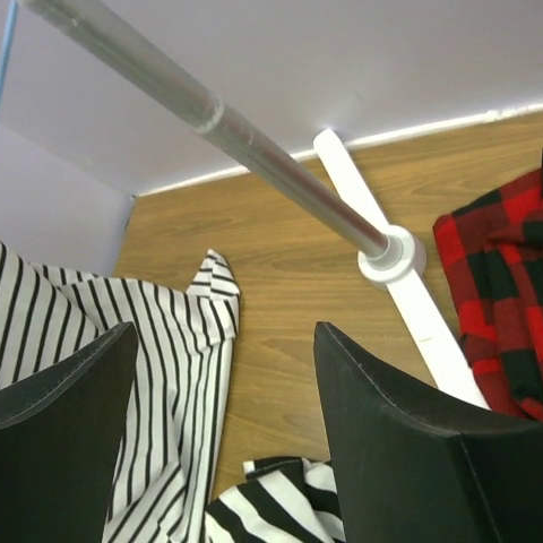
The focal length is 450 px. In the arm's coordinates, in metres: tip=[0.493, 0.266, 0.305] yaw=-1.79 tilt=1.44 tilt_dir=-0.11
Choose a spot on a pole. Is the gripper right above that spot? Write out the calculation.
Pole: pixel (86, 22)
Spot straight below the gripper: (470, 440)
Offset right in the image ≈ -0.030 m
Offset up in the image ≈ 0.137 m
Image right, in the arm's axes = (cos(yaw), sin(yaw)) = (cos(-1.79), sin(-1.79)) = (-0.217, -0.976)
Image up, in the arm's axes = (-sin(yaw), cos(yaw)) = (0.976, -0.217)
Move = offset right * image right + offset up * image up = -0.030 * (-0.217, -0.976) + 0.137 * (0.976, -0.217) = (0.140, 0.000) m
New position = tip + move = (0.493, 0.266) + (0.140, 0.000) = (0.633, 0.266) m
Distance to move = sqrt(0.140^2 + 0.000^2) = 0.140 m
Lined up (within 0.02 m)? 0.140 >= 0.02, so no
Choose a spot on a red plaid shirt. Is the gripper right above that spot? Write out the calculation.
Red plaid shirt: pixel (518, 249)
Spot straight below the gripper: (470, 440)
Offset right in the image ≈ 0.076 m
Offset up in the image ≈ 0.127 m
Image right, in the arm's axes = (cos(yaw), sin(yaw)) = (cos(-1.79), sin(-1.79)) = (-0.217, -0.976)
Image up, in the arm's axes = (-sin(yaw), cos(yaw)) = (0.976, -0.217)
Move = offset right * image right + offset up * image up = 0.076 * (-0.217, -0.976) + 0.127 * (0.976, -0.217) = (0.107, -0.102) m
New position = tip + move = (0.493, 0.266) + (0.107, -0.102) = (0.600, 0.164) m
Distance to move = sqrt(0.107^2 + (-0.102)^2) = 0.148 m
Lined up (within 0.02 m)? 0.148 >= 0.02, so no
